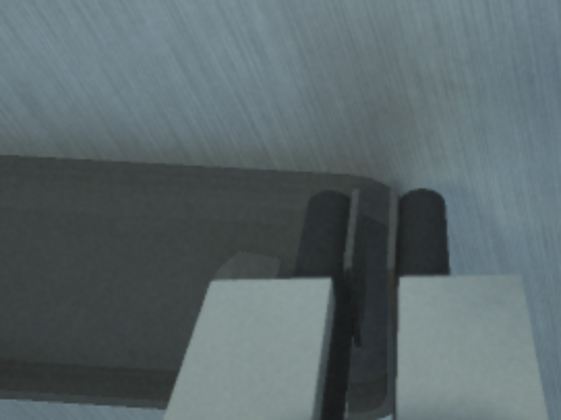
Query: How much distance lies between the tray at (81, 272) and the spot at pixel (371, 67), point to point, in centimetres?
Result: 10.7 cm
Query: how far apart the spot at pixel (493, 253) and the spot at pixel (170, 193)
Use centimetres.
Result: 8.3 cm
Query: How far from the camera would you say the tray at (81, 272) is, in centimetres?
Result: 18.9 cm
